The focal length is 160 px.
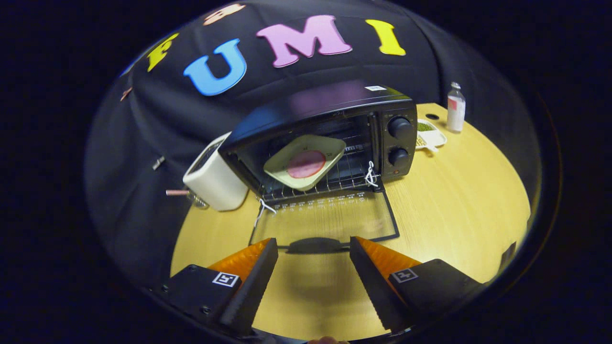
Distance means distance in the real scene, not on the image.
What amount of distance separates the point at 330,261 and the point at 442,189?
0.905ft

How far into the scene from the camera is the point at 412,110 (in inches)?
6.53

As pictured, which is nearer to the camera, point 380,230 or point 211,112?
point 380,230

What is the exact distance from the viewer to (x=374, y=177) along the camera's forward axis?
0.276 meters

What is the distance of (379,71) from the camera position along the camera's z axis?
19.82 inches

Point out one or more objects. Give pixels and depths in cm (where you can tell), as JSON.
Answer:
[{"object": "white boxy appliance", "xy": [213, 179], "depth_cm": 32.4}, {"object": "pale green square plate", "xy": [306, 162]}, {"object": "clear bottle", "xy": [455, 107]}, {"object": "black toaster oven", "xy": [334, 138]}, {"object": "wooden table", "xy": [454, 205]}, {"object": "wire rack", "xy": [351, 174]}]

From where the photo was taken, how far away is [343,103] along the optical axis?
19.6 centimetres

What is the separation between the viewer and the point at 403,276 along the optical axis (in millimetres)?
61

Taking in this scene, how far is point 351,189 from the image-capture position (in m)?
0.332

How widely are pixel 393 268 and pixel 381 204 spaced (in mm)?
221

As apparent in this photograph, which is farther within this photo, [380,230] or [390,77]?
[390,77]

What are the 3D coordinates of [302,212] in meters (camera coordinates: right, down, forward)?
(-0.018, 0.088, 0.338)

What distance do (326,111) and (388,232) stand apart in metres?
0.247

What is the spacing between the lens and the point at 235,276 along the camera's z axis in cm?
6.9

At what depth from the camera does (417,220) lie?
22.8cm

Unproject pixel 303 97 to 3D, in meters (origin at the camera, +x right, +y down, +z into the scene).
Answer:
(-0.014, -0.192, 0.286)

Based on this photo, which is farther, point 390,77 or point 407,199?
point 390,77

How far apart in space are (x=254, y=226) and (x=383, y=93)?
1.326 feet
